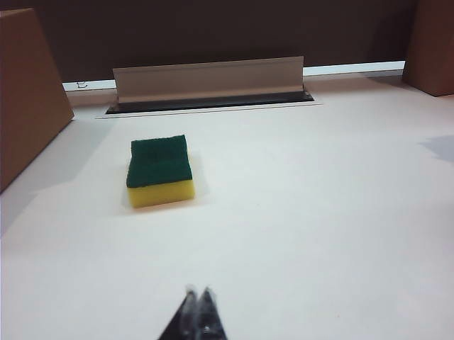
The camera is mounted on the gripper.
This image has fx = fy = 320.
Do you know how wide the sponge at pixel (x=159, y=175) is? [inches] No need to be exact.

Approximately 3 in.

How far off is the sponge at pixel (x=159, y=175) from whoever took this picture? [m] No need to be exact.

Approximately 0.35 m.

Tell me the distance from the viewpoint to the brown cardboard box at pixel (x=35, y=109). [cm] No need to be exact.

That's 46 cm.

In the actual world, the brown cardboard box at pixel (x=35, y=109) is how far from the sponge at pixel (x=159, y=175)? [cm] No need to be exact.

Around 24 cm.

